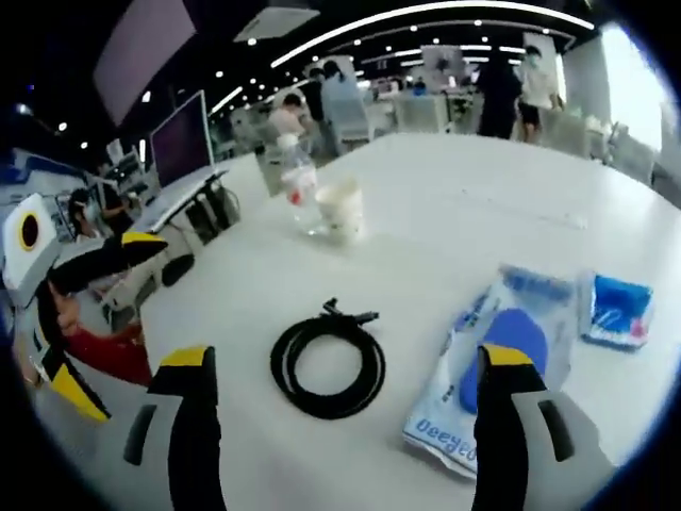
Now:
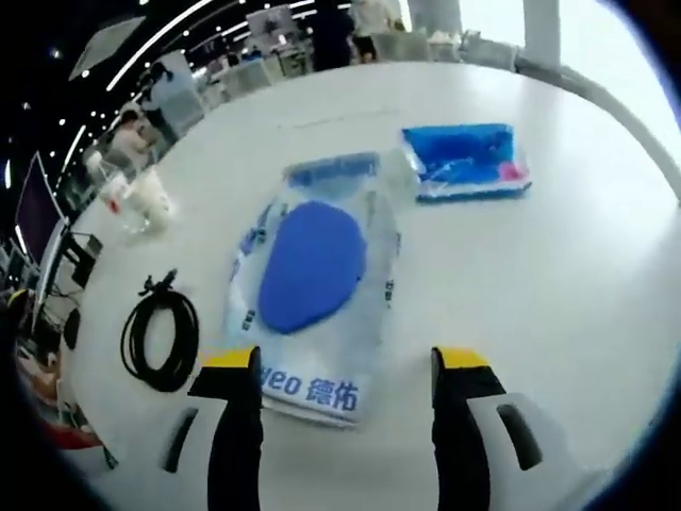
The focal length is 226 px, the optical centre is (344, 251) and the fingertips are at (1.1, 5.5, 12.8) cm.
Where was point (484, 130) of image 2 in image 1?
[639, 291]
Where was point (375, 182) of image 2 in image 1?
[565, 313]
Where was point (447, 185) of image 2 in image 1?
[602, 330]
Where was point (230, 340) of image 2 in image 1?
[427, 404]
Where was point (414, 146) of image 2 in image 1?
[596, 292]
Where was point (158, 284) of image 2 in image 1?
[348, 316]
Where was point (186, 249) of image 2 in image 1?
[372, 283]
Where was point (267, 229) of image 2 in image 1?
[480, 317]
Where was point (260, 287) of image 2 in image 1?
[466, 369]
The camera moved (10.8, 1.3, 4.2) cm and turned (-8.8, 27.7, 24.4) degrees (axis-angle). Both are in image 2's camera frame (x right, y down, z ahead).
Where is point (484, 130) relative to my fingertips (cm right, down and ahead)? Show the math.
Same point in image 1: (639, 291)
Lens distortion: too large to triangulate
Estimated depth: about 16.6 cm
Right of the camera: about 13.6 cm
Down from the camera: about -11.8 cm
Offset = (right, down, depth) - fingertips = (13.6, -11.8, 16.6) - (1.1, 5.5, 12.8) = (12.5, -17.3, 3.8) cm
Would the fingertips close on that exact spot? no
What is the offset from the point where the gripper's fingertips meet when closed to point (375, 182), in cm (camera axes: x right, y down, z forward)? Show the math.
Same point in image 1: (565, 313)
Lens distortion: too large to triangulate
Estimated depth: about 18.3 cm
Right of the camera: about 2.5 cm
Down from the camera: about -5.8 cm
Offset = (right, down, depth) - fingertips = (2.5, -5.8, 18.3) - (1.1, 5.5, 12.8) = (1.4, -11.3, 5.5) cm
Would the fingertips close on that exact spot? no
